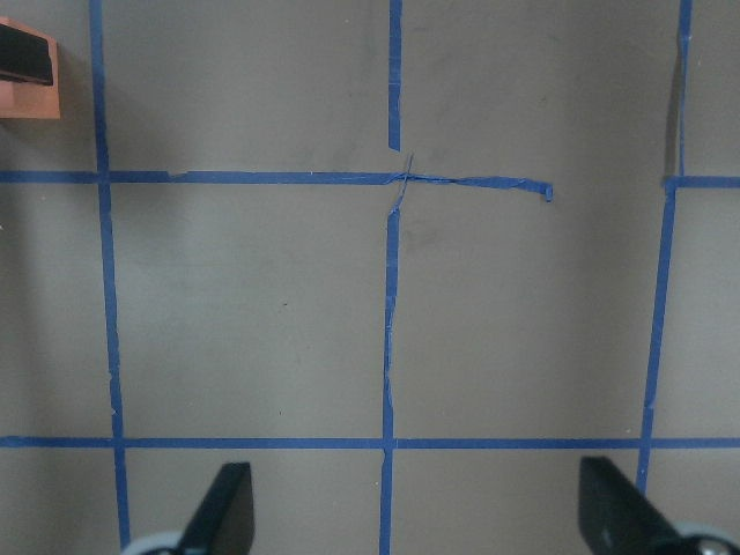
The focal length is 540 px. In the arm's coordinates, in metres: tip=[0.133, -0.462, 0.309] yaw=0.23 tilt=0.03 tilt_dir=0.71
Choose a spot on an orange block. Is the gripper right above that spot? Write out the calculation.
Orange block: at (35, 101)
Where the gripper would land: (380, 312)
Gap right in the image ≈ -0.263 m
Gap up in the image ≈ 0.178 m
Image right, in the arm's axes = (cos(yaw), sin(yaw)) = (cos(0.23), sin(0.23)) = (0.974, 0.228)
Image up, in the arm's axes = (-sin(yaw), cos(yaw)) = (-0.228, 0.974)
Move = gap right * image right + gap up * image up = -0.263 * (0.974, 0.228) + 0.178 * (-0.228, 0.974) = (-0.297, 0.113) m
Target = tip + move = (0.133, -0.462) + (-0.297, 0.113) = (-0.164, -0.349) m
Length of the move = sqrt((-0.297)^2 + 0.113^2) = 0.318 m
Lined up (within 0.02 m)? 0.318 >= 0.02, so no
